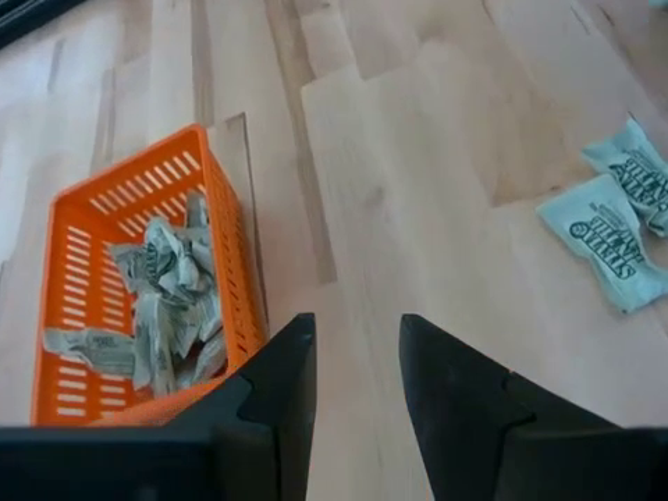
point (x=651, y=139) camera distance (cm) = 22
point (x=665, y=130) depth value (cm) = 22
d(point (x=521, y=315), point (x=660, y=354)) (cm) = 5
